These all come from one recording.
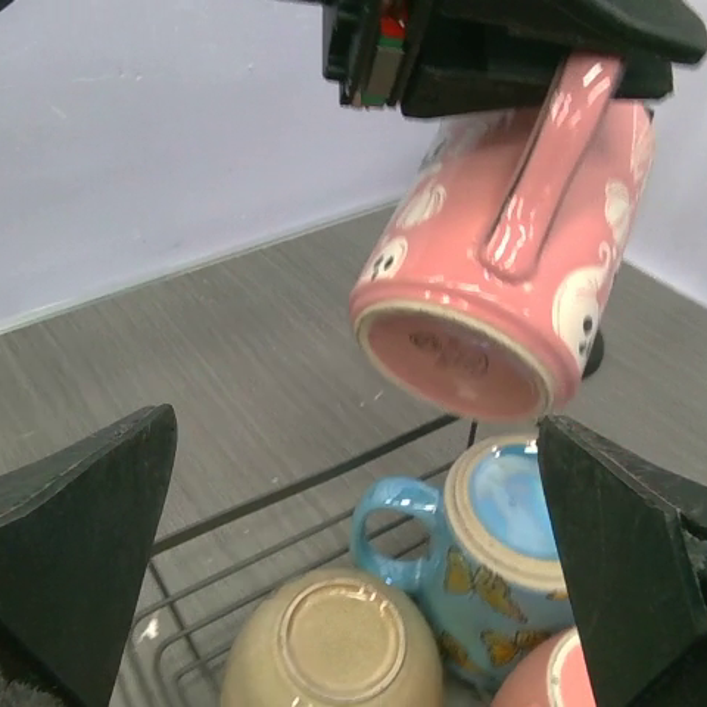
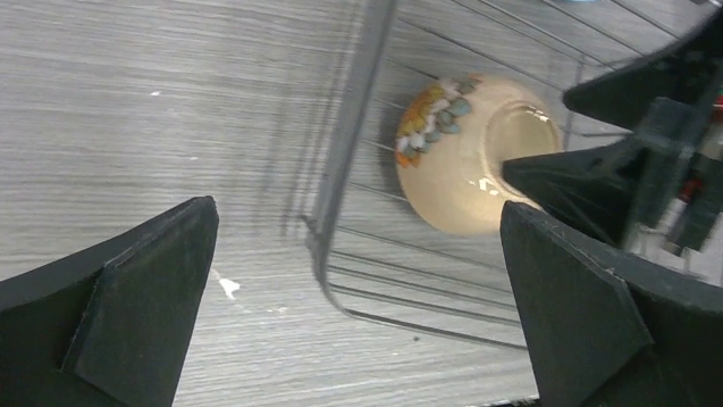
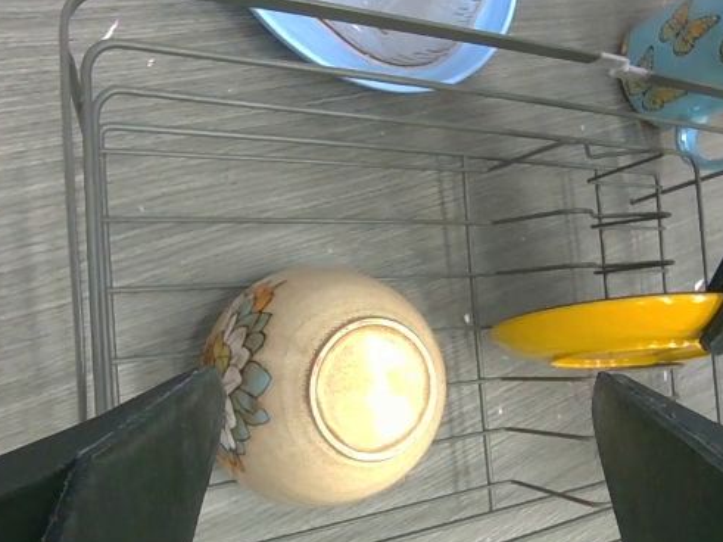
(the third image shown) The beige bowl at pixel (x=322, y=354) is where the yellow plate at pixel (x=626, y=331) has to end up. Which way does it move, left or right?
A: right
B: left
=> B
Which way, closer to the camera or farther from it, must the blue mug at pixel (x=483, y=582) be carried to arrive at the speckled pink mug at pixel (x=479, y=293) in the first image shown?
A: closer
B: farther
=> A
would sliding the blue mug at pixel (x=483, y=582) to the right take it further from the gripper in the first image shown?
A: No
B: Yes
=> B
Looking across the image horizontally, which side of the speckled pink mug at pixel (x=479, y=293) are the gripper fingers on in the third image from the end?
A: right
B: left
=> B
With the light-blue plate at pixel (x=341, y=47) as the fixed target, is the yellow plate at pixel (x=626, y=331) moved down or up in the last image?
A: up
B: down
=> A
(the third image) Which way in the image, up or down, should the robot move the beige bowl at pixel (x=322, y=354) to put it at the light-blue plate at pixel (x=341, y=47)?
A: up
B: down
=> A
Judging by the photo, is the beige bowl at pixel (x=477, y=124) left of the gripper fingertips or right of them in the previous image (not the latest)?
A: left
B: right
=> B
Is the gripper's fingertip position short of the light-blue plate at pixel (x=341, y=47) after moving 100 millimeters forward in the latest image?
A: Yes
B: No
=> A
